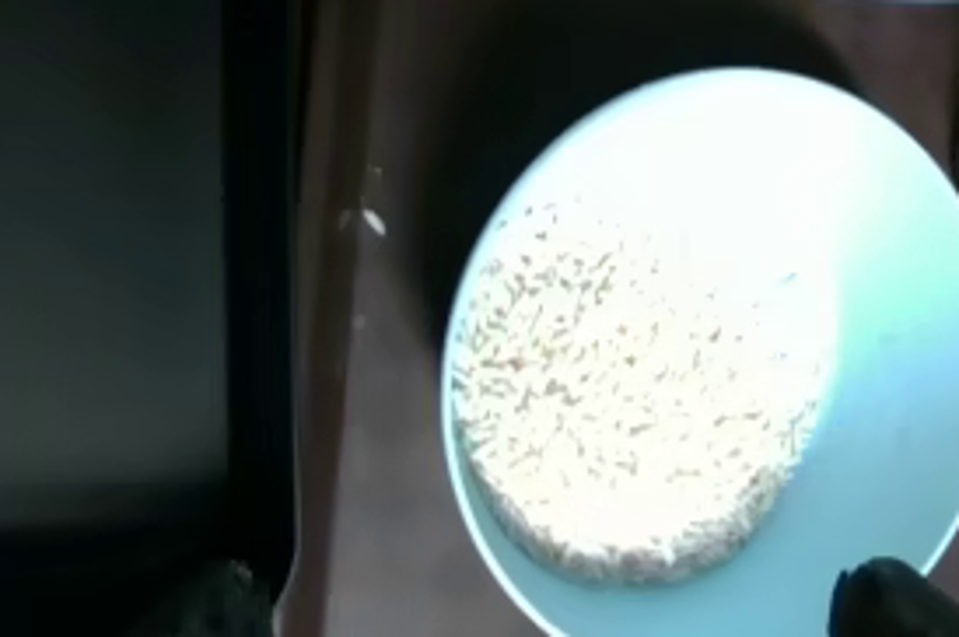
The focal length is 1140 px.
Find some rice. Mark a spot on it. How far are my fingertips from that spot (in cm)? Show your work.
Where the fingertips would meet: at (532, 621), depth: about 9.5 cm
Rice: at (631, 376), depth: about 24.6 cm
Forward = object depth - fingertip depth = 24.6 - 9.5 = 15.1 cm
Right of the fingertips: about 2.0 cm
Down from the fingertips: about 0.0 cm
Total distance = sqrt(forward^2 + right^2 + down^2) = sqrt(15.1^2 + 2.0^2 + 0.0^2) = 15.2 cm
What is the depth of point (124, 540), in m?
0.229
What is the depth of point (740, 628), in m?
0.234
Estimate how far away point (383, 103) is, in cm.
24.4
